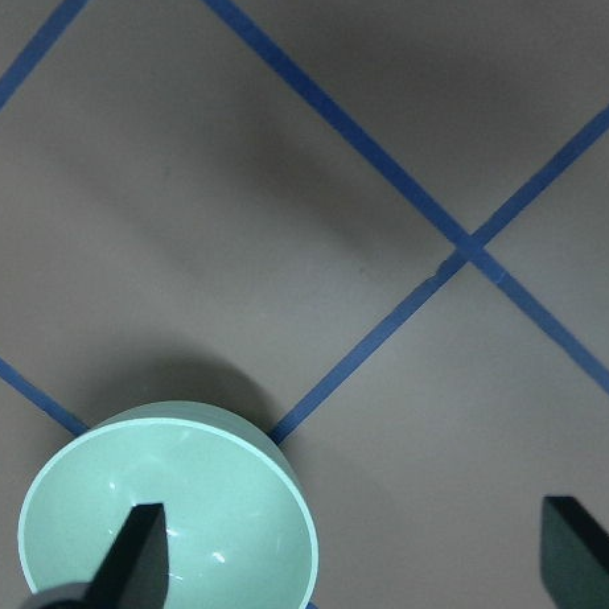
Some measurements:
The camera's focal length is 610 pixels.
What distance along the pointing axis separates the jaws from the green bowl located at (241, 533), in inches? About 7.0 in along the axis.
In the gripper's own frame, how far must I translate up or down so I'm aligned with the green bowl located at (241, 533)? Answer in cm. The TCP, moving up or down in the gripper frame to center on the green bowl located at (241, 533), needs to go 9.9 cm down.
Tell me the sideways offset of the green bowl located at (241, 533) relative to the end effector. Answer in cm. 4.9 cm left to line up with the green bowl located at (241, 533).
